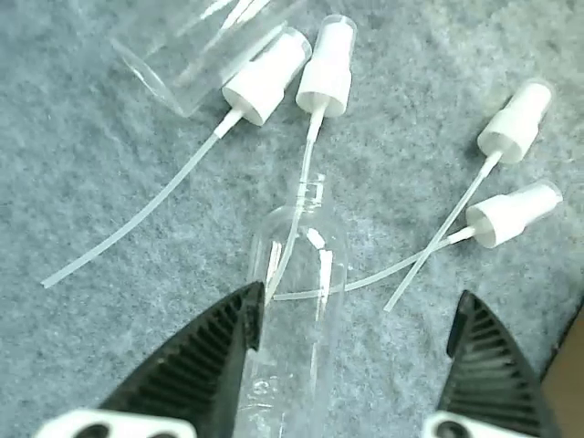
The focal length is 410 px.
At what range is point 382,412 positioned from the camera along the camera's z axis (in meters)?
0.206

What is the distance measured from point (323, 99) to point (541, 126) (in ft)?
0.419

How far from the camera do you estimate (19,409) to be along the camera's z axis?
6.92 inches

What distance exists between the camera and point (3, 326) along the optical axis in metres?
0.174

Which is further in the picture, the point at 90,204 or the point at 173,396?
the point at 90,204

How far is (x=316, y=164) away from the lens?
200mm

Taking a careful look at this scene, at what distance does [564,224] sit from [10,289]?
0.897 ft

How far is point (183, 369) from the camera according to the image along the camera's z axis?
8.8 centimetres

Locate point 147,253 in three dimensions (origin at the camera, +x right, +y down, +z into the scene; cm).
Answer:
(-7.0, 1.5, 18.5)

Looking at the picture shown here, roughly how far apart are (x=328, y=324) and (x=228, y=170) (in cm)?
8.8

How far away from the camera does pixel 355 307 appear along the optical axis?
203 millimetres

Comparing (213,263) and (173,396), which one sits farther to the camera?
(213,263)

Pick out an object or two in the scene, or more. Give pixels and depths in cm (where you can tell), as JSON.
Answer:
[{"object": "clear plastic bottle", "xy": [296, 273]}, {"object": "grey cloth table cover", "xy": [91, 163], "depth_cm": 18.0}, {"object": "white plastic spray tops", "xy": [511, 214], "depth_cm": 19.7}]

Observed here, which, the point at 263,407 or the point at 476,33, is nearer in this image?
the point at 263,407

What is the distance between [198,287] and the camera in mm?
189

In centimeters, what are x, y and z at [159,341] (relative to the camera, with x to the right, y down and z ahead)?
(-6.5, 5.5, 18.6)

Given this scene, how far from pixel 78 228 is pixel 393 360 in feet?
0.526

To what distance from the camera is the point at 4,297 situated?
17.4 cm
